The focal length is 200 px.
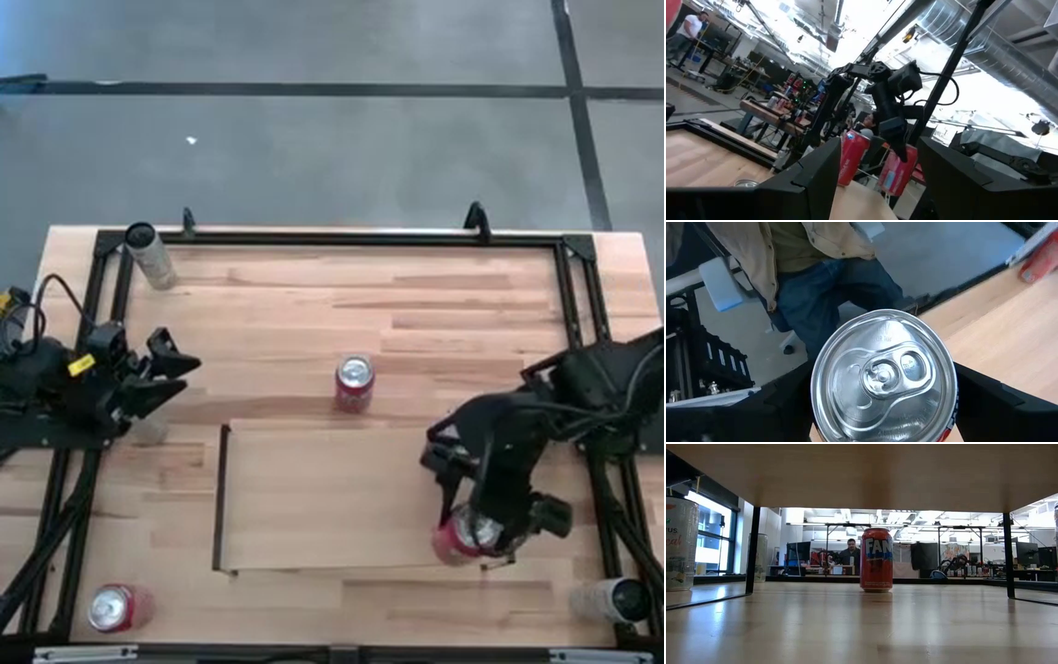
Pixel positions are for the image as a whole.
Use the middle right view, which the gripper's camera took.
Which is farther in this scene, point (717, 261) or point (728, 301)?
point (717, 261)

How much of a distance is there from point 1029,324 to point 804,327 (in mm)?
666

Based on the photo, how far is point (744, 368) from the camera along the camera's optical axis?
56.3cm

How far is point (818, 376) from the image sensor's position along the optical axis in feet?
0.239

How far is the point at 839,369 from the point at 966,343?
0.711ft

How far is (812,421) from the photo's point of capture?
8.9cm

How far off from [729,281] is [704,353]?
1.342 feet

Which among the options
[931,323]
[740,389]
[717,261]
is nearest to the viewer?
[931,323]

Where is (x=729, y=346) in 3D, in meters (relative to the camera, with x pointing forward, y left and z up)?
(0.538, 0.373, -0.039)

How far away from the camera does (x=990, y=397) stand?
6.8cm

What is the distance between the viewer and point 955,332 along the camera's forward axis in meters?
0.252

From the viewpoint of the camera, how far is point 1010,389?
2.80 inches

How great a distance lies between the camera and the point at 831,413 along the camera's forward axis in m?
0.069

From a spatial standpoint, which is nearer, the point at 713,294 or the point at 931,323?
the point at 931,323

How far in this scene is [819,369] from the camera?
7.4 cm

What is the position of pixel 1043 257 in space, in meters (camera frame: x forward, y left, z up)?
(0.408, -0.370, 0.157)

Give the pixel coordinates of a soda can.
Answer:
[817,414]

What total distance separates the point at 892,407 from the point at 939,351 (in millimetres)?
27
